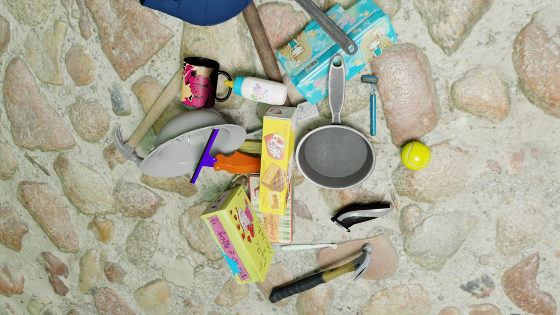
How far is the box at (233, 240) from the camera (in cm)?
101.5
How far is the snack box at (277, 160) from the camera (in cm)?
92.0
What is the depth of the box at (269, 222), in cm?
106.1
